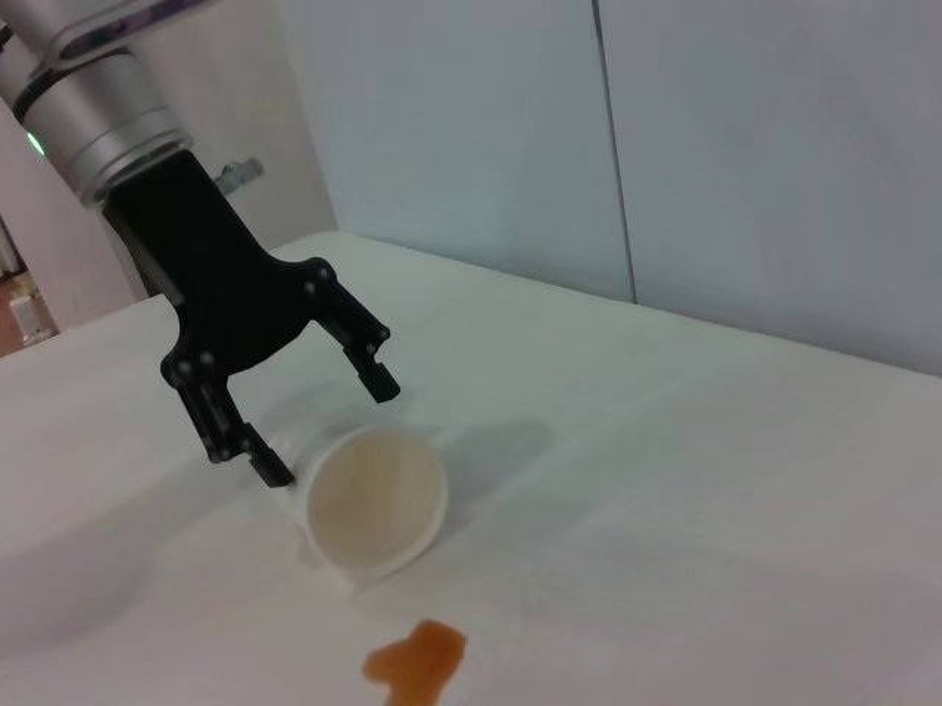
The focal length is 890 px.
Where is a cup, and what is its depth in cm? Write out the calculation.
Pixel: (368, 496)
Endpoints: (352, 423), (375, 580)
Size in the image = sqrt((375 - 352)^2 + (580 - 423)^2) = 159 px
Physical size ≈ 7.7 cm
Depth = focal length * physical size / size in the image = 890 * 7.7 / 159 = 43.1 cm
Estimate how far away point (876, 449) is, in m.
0.441
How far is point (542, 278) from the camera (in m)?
0.721
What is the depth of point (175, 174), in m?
0.365
